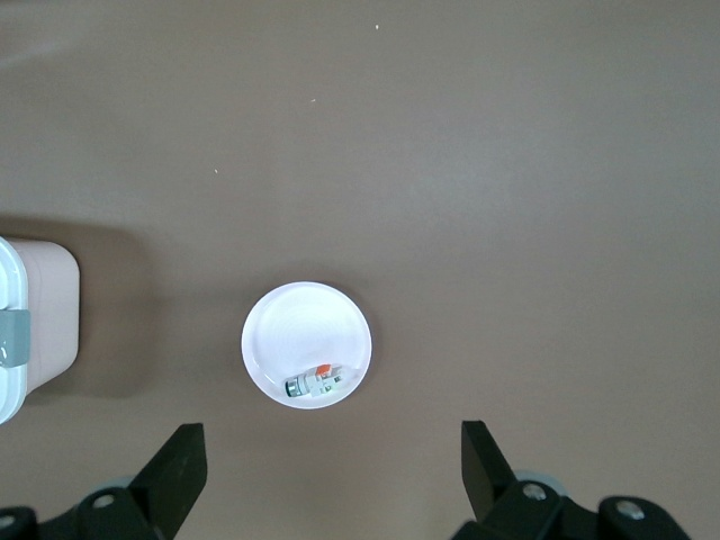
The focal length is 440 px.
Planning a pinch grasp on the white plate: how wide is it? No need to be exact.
18 centimetres
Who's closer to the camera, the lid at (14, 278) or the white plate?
The lid
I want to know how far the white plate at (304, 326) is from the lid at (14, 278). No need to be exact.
35 centimetres
